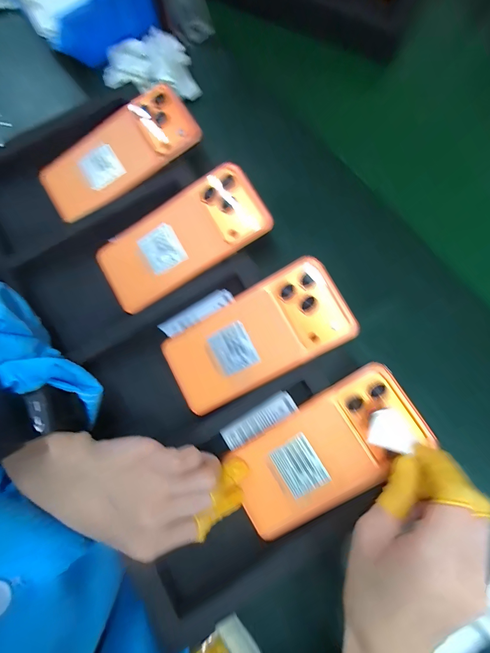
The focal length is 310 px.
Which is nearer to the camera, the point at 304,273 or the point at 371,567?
the point at 371,567

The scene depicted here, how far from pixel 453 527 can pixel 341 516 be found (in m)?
0.098

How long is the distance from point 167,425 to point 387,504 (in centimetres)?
18.4

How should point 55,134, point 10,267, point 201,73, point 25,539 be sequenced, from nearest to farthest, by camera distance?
point 25,539 < point 10,267 < point 55,134 < point 201,73

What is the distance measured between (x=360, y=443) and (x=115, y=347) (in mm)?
228

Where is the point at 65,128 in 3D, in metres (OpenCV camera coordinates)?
(-0.187, -0.206, 0.323)

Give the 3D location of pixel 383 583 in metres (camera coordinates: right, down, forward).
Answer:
(0.083, 0.154, 0.187)

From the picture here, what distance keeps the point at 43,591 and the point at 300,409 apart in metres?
0.211

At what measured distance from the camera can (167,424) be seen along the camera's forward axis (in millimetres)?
283

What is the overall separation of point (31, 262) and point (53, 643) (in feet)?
0.943

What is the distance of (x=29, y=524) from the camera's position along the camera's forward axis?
0.696 ft

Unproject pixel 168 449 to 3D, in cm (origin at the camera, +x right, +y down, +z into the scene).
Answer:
(-5.3, 8.5, 21.6)

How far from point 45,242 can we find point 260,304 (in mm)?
220

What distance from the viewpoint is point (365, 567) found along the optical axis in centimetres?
19.8

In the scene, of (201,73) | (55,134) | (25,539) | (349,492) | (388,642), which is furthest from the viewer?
(201,73)

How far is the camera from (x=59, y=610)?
19.5 cm

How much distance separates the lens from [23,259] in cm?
29.8

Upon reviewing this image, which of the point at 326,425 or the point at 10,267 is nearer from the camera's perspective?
the point at 326,425

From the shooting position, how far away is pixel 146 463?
0.700ft

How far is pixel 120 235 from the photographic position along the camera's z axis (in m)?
0.310

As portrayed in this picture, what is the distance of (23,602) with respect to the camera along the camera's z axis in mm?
188

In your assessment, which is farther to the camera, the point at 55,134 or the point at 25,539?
the point at 55,134

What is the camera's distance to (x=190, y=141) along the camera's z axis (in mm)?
303
